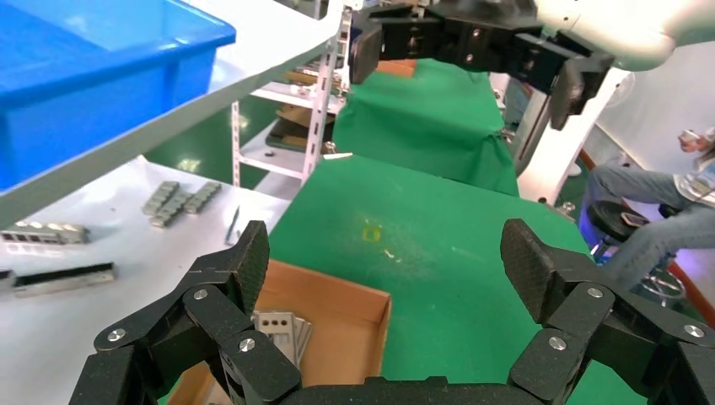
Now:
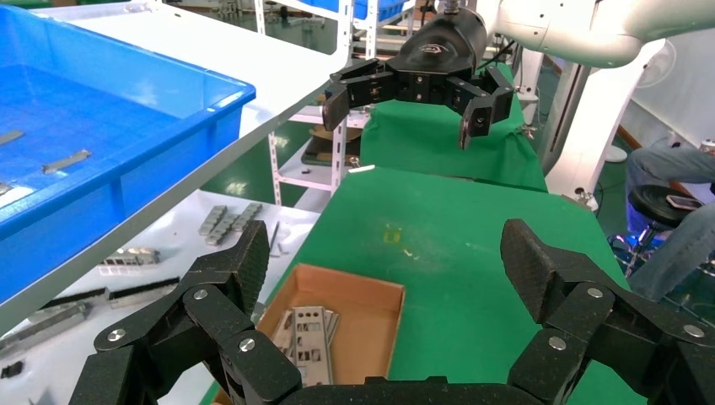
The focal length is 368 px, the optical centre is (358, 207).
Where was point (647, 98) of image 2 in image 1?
[604, 119]
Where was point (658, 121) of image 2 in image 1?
[612, 141]
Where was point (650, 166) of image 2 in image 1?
[608, 183]
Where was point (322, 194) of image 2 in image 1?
[285, 180]
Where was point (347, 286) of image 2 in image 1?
[323, 290]
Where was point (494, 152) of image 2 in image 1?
[470, 153]
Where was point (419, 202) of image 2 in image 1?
[400, 197]
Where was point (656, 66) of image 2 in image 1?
[619, 89]
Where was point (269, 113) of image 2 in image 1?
[243, 72]
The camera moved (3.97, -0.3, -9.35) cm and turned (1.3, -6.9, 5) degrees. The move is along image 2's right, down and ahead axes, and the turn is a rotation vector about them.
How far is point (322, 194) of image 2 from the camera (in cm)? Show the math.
In image 1: (285, 180)
Lens distortion: small
With the camera's turn undone = (285, 180) rotated by (-1.3, 6.9, -5) degrees = (329, 193)
Shift in x = 329 - 322 = 7 px, too small to triangulate
Depth by eye ≈ 223.8 cm
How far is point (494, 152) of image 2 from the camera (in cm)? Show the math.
In image 1: (470, 153)
Lens distortion: small
With the camera's turn undone = (470, 153) rotated by (-1.3, 6.9, -5) degrees = (515, 147)
Shift in x = 515 - 494 = 21 px
Pixels from centre = 515 - 358 = 157 px
Depth = (focal length · move right - pixels from centre · move ahead) / shift = (368 · 3.97 - 157 · (-9.35)) / 21 = (1460.96 - (-1467.95)) / 21 = 2928.91 / 21 = 139.5 cm
